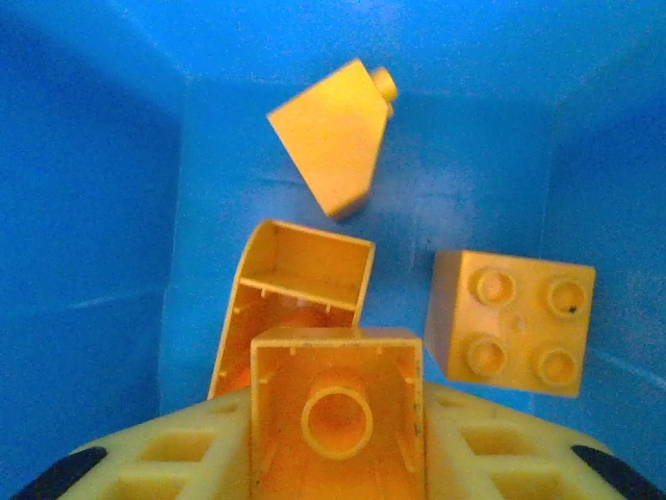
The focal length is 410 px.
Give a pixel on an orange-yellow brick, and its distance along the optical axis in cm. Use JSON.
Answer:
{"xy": [337, 416], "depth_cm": 8.7}

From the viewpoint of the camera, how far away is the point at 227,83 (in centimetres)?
13.9

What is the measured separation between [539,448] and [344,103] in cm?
8.7

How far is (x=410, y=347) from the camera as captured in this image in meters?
0.079

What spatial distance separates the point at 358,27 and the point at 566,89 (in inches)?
2.60

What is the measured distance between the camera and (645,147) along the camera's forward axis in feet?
0.298

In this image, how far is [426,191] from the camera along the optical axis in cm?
13.5

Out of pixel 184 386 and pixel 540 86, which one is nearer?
pixel 540 86

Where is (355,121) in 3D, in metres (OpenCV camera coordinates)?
(0.005, -0.034, 0.106)

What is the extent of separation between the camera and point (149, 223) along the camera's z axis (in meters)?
0.127

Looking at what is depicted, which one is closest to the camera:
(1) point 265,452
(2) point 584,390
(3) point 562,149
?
(1) point 265,452

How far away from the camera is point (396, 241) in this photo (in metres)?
0.136

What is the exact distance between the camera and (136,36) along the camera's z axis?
0.363ft

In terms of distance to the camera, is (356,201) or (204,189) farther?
(204,189)

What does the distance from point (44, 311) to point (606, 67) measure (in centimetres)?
14.9

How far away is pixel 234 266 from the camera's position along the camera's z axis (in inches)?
5.52

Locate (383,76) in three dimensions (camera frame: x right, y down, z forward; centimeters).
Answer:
(1.3, -4.6, 10.8)

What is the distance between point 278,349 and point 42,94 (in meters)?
0.072
